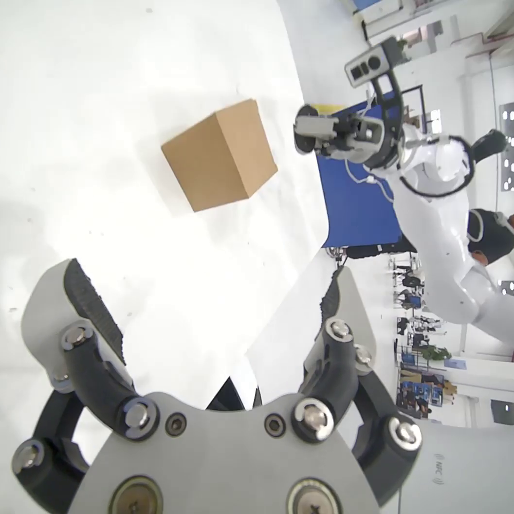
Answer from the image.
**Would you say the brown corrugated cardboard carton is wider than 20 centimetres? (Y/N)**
N

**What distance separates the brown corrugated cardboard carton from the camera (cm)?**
The depth at the brown corrugated cardboard carton is 22.8 centimetres.

